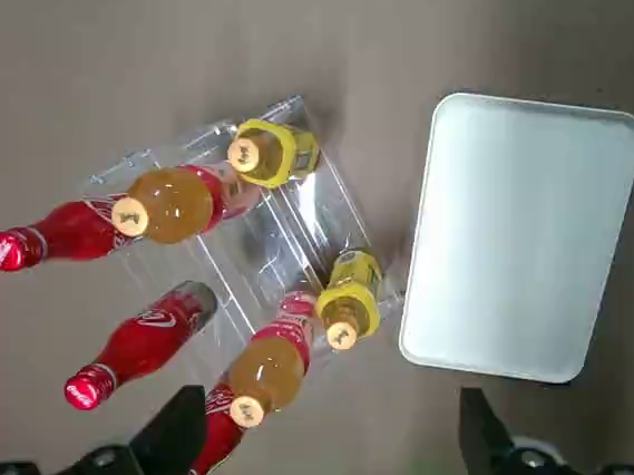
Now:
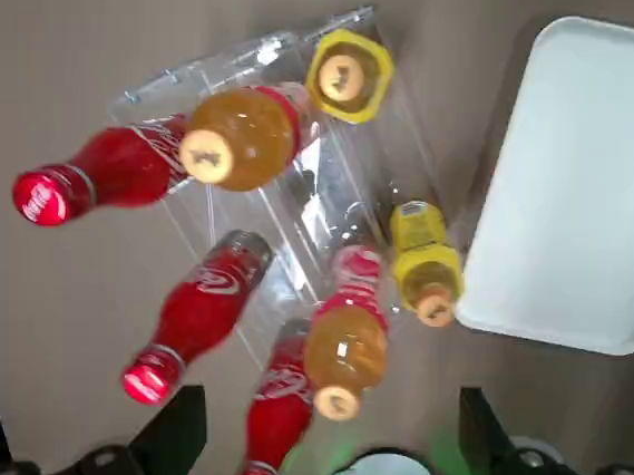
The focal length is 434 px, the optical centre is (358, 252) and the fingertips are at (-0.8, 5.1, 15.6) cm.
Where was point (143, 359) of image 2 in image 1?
[83, 373]
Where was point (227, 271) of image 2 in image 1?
[168, 310]
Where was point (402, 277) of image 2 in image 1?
[322, 311]
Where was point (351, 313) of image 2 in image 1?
[274, 342]
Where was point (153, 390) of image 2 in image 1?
[89, 398]
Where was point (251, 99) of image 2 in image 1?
[175, 174]
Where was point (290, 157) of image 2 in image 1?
[212, 217]
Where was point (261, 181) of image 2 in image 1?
[184, 235]
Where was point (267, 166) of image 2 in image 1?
[188, 223]
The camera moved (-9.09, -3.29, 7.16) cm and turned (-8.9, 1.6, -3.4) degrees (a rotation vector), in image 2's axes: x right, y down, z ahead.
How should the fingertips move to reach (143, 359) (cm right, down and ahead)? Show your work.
Same point in image 1: (83, 373)
Lens distortion: small
Corrected for the turn = (83, 373) rotated by (8.9, -1.6, 3.4) degrees = (69, 288)
Shift in x = 69 - 143 = -74 px
Pixels from centre = 69 - 358 = -289 px
Depth = (focal length · move right - pixels from centre · move ahead) / shift = (434 · (-9.09) - (-289) · 7.16) / (-74) = (-3945.06 - (-2069.24)) / (-74) = -1875.82 / (-74) = 25.3 cm
Right of the camera = (x - centre x) · depth / focal length = (143 - 358) · 25.3 / 434 = -12.5 cm
Down from the camera = (y - centre y) · depth / focal length = (359 - 252) · 25.3 / 434 = 6.2 cm
Offset = (right, down, depth) - fingertips = (-12.5, 6.2, 25.3) - (-0.8, 5.1, 15.6) = (-11.7, 1.1, 9.7) cm
Between the fingers? no
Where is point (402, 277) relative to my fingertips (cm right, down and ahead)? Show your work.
Same point in image 1: (322, 311)
Lens distortion: small
Corrected for the turn = (322, 311) rotated by (8.9, -1.6, 3.4) degrees = (309, 241)
Shift in x = 309 - 402 = -93 px
Pixels from centre = 309 - 358 = -49 px
Depth = (focal length · move right - pixels from centre · move ahead) / shift = (434 · (-9.09) - (-49) · 7.16) / (-93) = (-3945.06 - (-350.84)) / (-93) = -3594.22 / (-93) = 38.6 cm
Right of the camera = (x - centre x) · depth / focal length = (402 - 358) · 38.6 / 434 = 3.9 cm
Down from the camera = (y - centre y) · depth / focal length = (277 - 252) · 38.6 / 434 = 2.2 cm
Offset = (right, down, depth) - fingertips = (3.9, 2.2, 38.6) - (-0.8, 5.1, 15.6) = (4.7, -2.9, 23.0) cm
Between the fingers? no
